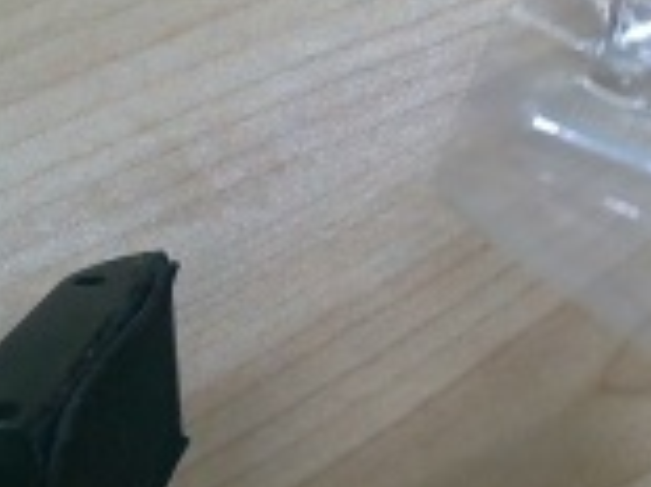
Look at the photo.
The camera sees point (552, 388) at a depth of 5 in.
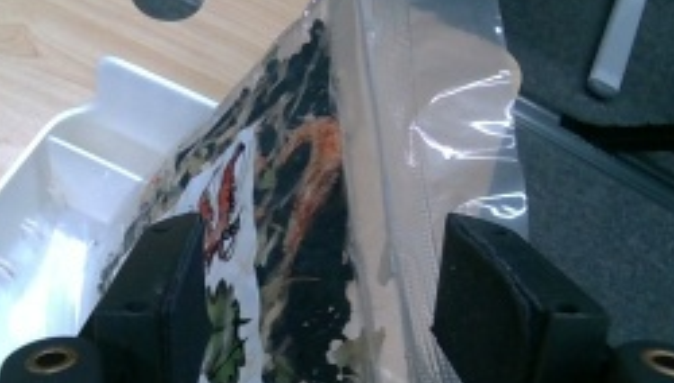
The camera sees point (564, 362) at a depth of 3 in.
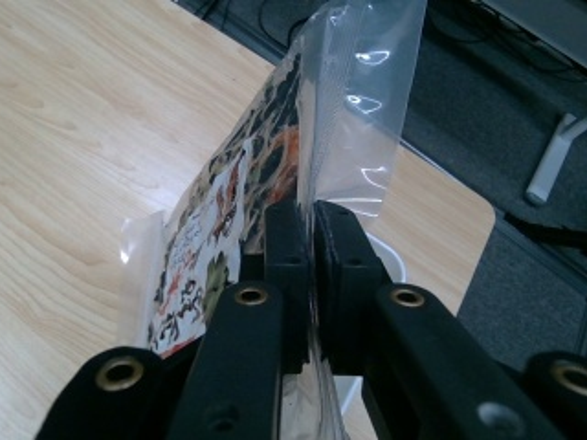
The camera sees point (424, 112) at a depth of 55 in.
